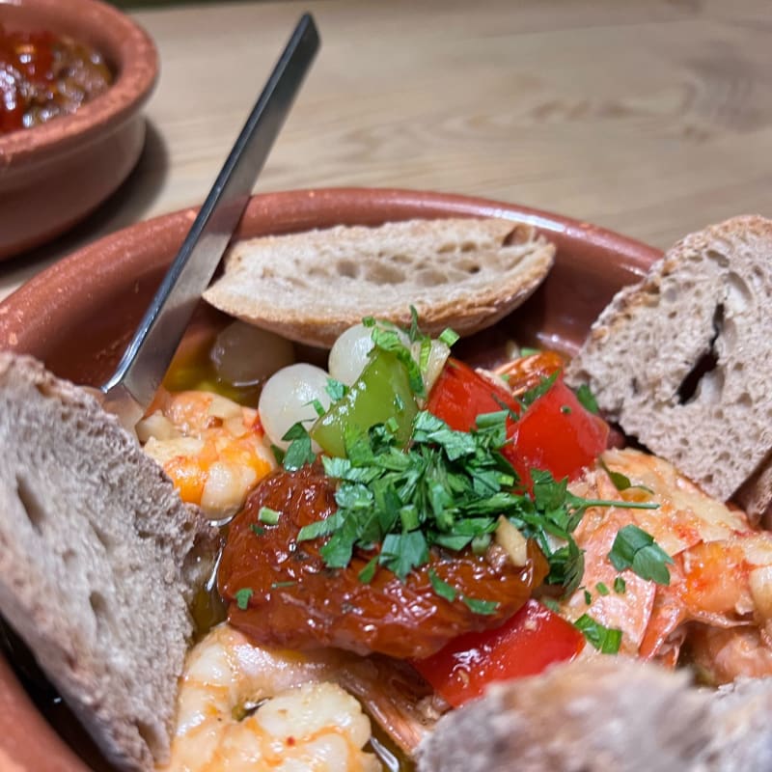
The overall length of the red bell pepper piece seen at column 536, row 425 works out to 3.3cm.
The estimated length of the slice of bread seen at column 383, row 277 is 7.3cm.
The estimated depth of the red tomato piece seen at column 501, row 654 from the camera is 20.1cm.
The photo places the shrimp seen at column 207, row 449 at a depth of 23.0cm.
